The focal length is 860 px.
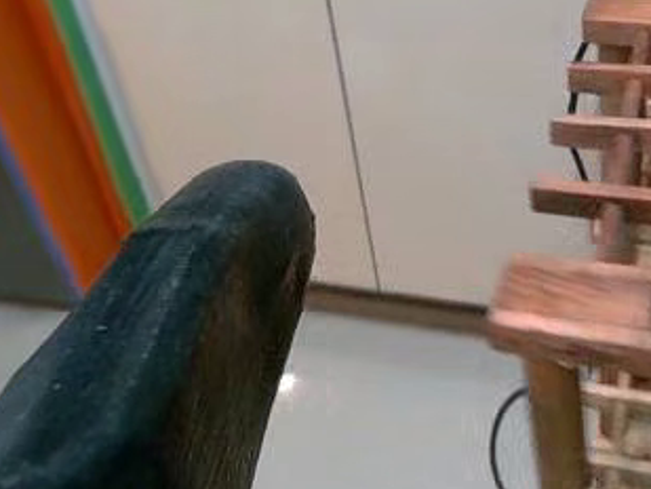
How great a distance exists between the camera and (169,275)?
0.073 m

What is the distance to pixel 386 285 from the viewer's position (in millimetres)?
1031

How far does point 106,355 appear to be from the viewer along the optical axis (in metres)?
0.067

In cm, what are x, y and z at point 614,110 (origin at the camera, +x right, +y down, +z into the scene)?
(13.8, -6.3, 38.8)

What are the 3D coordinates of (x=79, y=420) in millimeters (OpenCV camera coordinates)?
(-16, 12, 63)

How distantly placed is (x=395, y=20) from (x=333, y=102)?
0.418ft

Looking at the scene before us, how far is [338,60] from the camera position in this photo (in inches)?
33.57

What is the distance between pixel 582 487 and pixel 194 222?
323mm

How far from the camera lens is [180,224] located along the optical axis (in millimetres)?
80

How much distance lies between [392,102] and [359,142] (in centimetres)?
7.1

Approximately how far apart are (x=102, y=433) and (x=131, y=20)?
928mm

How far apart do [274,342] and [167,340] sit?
27mm

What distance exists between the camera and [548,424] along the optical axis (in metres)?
0.326

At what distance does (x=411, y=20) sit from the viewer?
786mm

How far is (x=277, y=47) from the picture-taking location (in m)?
0.874

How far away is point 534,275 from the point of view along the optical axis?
286 mm

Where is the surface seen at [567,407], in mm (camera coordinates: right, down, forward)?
(91, 61, 317)
